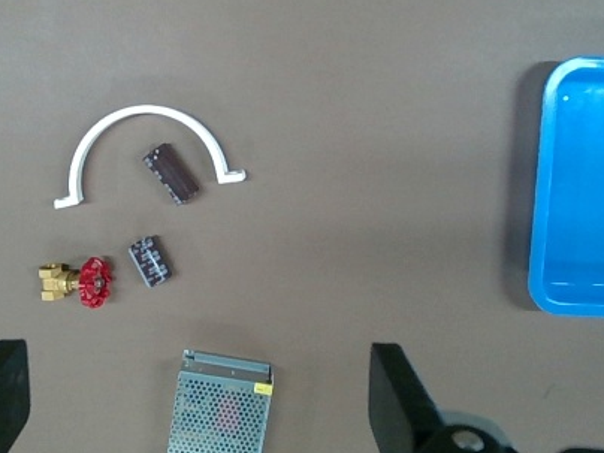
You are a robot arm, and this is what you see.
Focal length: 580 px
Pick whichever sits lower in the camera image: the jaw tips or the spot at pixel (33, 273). In the camera image, the jaw tips appear lower than the spot at pixel (33, 273).
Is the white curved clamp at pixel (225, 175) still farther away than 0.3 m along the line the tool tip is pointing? Yes
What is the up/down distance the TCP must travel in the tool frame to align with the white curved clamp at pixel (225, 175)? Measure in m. About 0.005 m up.
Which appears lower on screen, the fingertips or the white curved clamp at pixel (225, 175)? The fingertips are lower in the photo.
